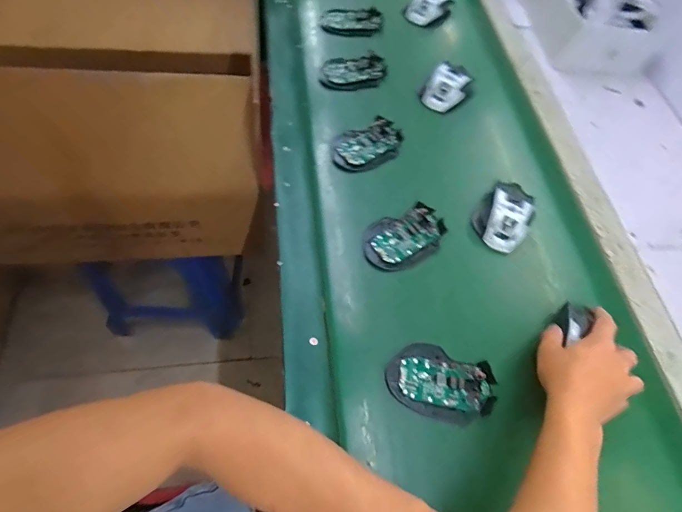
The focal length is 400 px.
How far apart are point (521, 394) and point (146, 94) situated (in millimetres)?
584

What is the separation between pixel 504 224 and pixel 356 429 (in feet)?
1.057

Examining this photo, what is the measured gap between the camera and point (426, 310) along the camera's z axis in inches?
23.07

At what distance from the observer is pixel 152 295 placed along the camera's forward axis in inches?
40.60

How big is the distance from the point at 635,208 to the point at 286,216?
0.533 meters

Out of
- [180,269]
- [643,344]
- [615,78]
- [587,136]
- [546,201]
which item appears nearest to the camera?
[643,344]

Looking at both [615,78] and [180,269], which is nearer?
[615,78]

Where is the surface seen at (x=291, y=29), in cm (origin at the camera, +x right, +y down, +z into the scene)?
(-8.8, -40.1, 70.5)

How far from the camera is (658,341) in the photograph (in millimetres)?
508

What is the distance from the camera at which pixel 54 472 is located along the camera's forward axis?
253 millimetres

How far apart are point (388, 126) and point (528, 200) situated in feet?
0.758

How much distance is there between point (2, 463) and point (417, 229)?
44.8cm

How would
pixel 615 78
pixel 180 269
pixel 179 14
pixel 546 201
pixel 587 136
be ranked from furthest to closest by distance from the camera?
1. pixel 180 269
2. pixel 179 14
3. pixel 615 78
4. pixel 587 136
5. pixel 546 201

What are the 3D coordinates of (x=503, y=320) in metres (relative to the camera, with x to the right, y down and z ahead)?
(0.230, 0.092, 0.566)

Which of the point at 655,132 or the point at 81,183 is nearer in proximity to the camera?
the point at 81,183

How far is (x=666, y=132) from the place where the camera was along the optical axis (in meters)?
0.692

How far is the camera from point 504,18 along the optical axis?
824 millimetres

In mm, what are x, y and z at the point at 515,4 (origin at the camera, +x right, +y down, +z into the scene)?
(368, -528, 838)

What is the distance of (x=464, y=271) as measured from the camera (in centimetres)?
57.4

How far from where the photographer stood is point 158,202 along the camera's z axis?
2.175 ft

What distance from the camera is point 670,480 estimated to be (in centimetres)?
43.9

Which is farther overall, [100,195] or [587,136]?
[587,136]

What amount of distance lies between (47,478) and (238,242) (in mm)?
551
